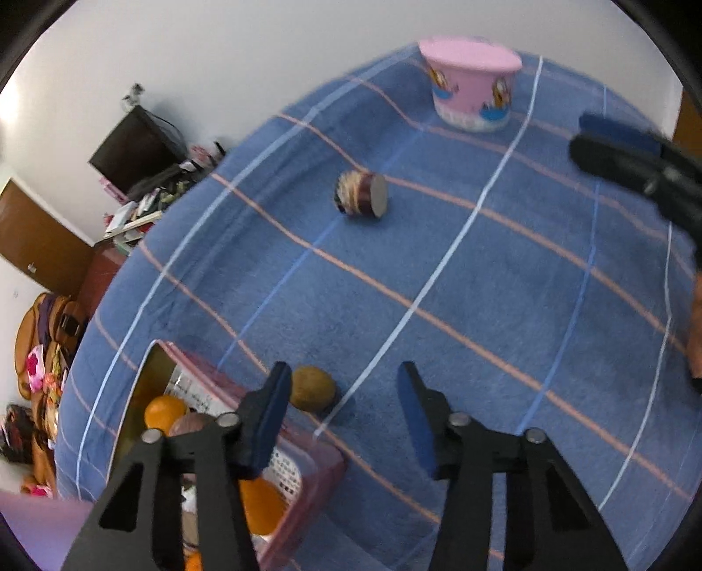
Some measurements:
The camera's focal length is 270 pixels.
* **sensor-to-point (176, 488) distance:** 0.05 m
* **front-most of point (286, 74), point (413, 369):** point (413, 369)
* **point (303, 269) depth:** 0.20 m
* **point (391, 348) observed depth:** 0.15 m
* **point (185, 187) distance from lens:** 1.03 m
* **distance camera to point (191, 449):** 0.06 m
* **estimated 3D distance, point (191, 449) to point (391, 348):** 0.12 m
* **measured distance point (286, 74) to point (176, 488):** 1.17 m
